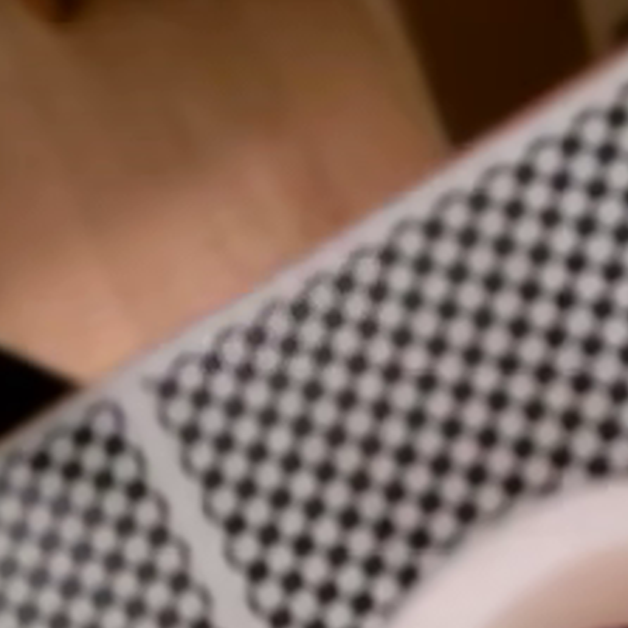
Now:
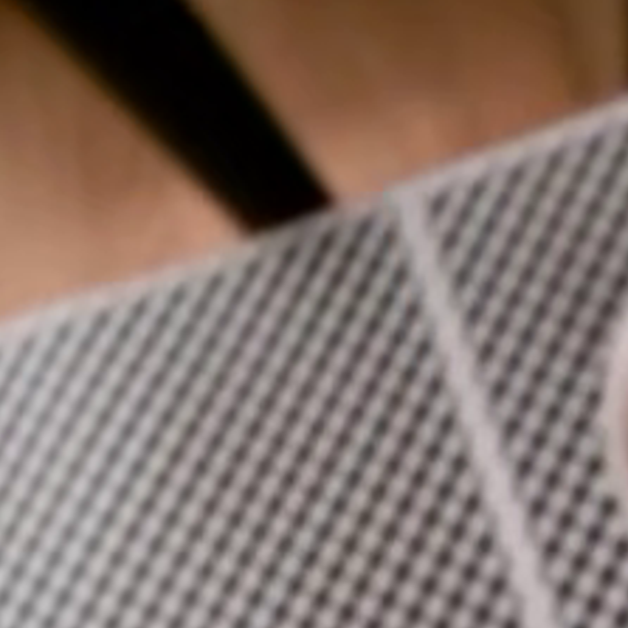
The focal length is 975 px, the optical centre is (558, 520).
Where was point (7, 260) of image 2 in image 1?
out of view
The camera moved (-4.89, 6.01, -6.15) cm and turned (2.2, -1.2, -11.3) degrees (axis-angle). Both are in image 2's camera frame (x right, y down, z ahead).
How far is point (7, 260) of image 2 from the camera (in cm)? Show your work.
In image 1: out of view, so can't triangulate
Depth by eye ~ 94.9 cm
